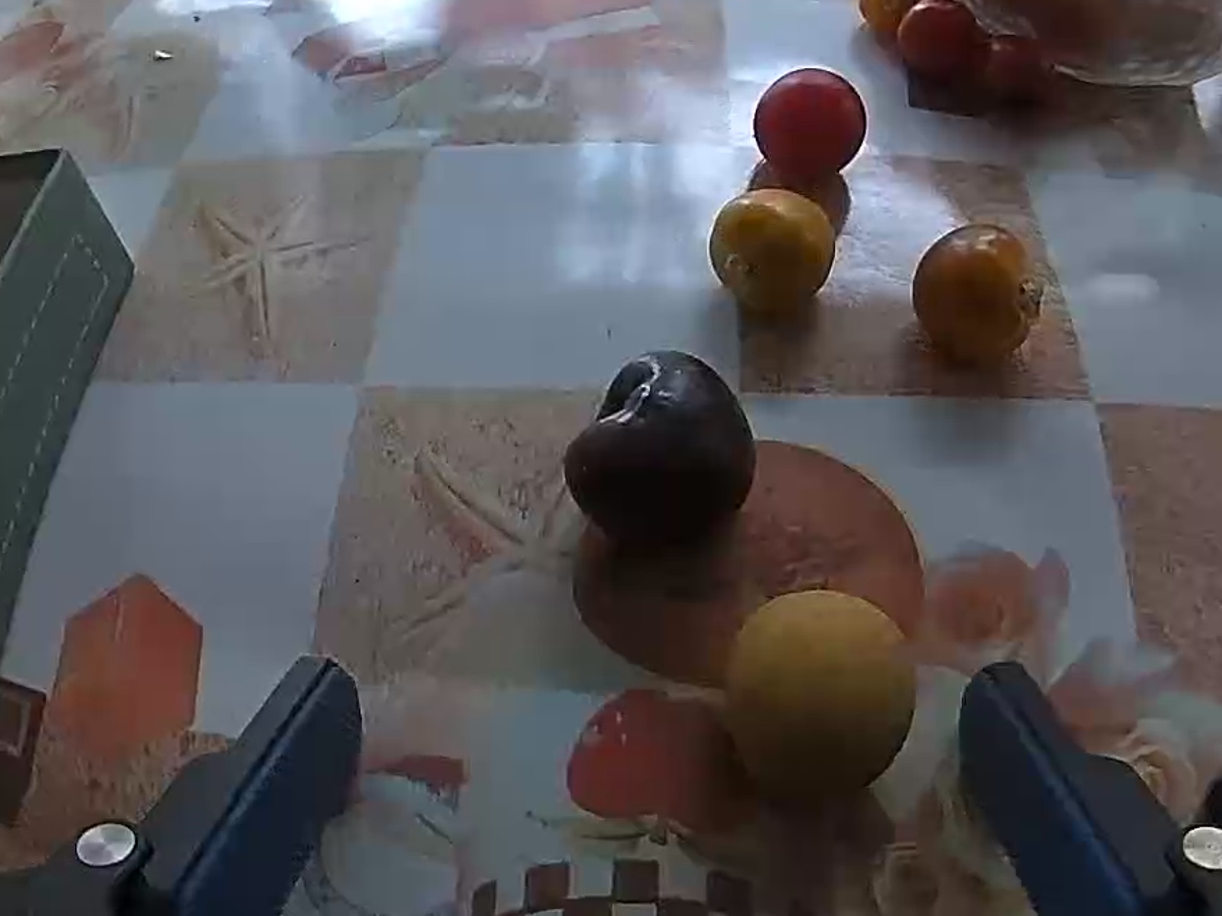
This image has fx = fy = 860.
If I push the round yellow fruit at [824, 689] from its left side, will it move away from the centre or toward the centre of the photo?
away from the centre
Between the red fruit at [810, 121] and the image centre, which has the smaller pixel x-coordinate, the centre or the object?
the centre
